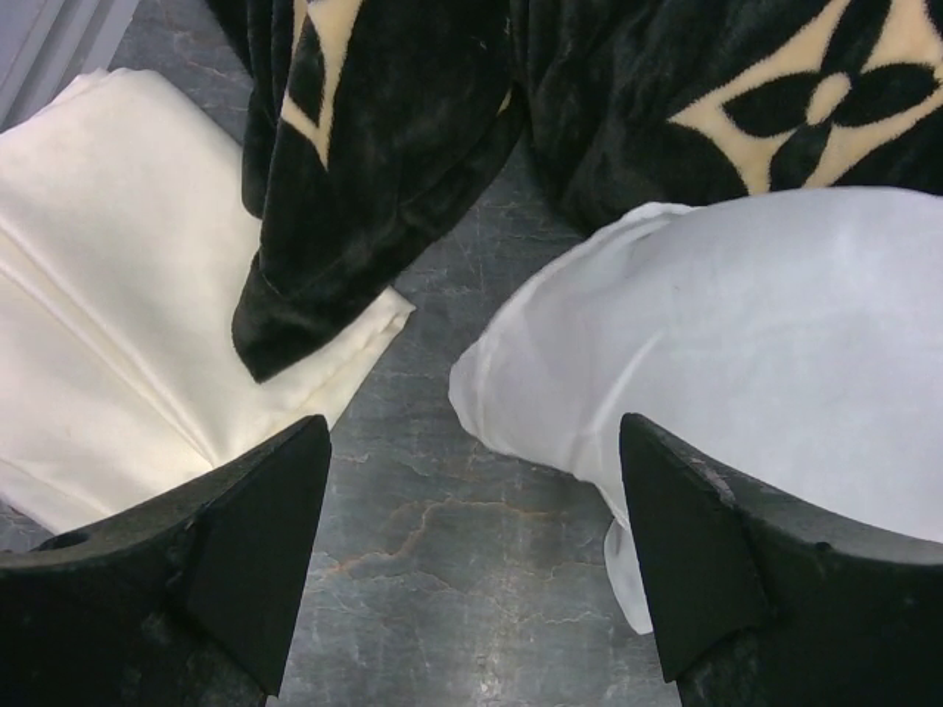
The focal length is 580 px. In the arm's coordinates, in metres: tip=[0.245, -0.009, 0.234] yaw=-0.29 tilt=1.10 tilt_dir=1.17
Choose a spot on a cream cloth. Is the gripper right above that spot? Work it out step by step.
Cream cloth: at (120, 323)
Spot straight below the gripper: (401, 455)
Error right in the picture ≈ -0.163 m
Error up in the picture ≈ 0.072 m
Picture right, in the arm's axes = (cos(yaw), sin(yaw)) = (cos(-0.29), sin(-0.29)) = (0.958, -0.286)
Picture up, in the arm's axes = (-sin(yaw), cos(yaw)) = (0.286, 0.958)
Move = error right × picture right + error up × picture up = -0.163 × (0.958, -0.286) + 0.072 × (0.286, 0.958) = (-0.136, 0.116) m
New position = tip + move = (0.245, -0.009) + (-0.136, 0.116) = (0.109, 0.107) m
Distance to move = √((-0.136)² + 0.116²) = 0.179 m
Lined up (within 0.02 m)? 0.179 ≥ 0.02, so no
